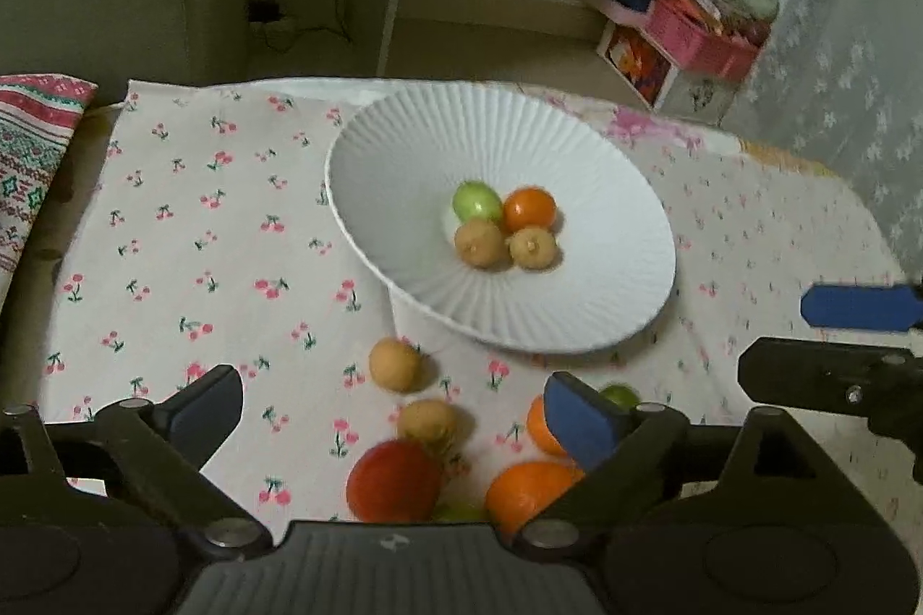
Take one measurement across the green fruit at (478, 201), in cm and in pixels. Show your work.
Physical size: about 3.0 cm
Opposite edges: (451, 202), (501, 201)
Size in the image = sqrt((501 - 451)^2 + (202 - 201)^2) = 50 px
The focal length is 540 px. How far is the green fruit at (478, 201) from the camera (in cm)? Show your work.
Depth = focal length * physical size / size in the image = 540 * 3.0 / 50 = 32.4 cm
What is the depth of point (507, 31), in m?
1.345
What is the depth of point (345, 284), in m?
0.296
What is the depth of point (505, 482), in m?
0.207
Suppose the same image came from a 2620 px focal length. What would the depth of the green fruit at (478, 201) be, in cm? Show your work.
Depth = focal length * physical size / size in the image = 2620 * 3.0 / 50 = 157.2 cm
